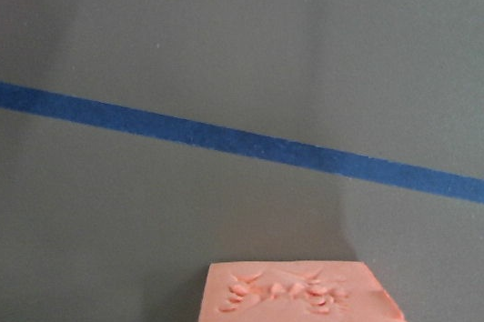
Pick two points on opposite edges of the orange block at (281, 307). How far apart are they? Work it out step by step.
Physical span ≈ 5.9 cm
Endpoints: (201, 307), (397, 307)
Apparent span = 397 - 201 = 196 px
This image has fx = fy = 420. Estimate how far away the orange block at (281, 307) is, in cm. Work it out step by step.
Depth = focal length · physical span / apparent span = 420 · 5.9 / 196 = 12.6 cm
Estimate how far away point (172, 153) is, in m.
0.17
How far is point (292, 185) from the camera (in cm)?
16.9
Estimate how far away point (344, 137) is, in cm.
17.0
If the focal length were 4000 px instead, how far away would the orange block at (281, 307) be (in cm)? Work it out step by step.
Depth = focal length · physical span / apparent span = 4000 · 5.9 / 196 = 120.4 cm
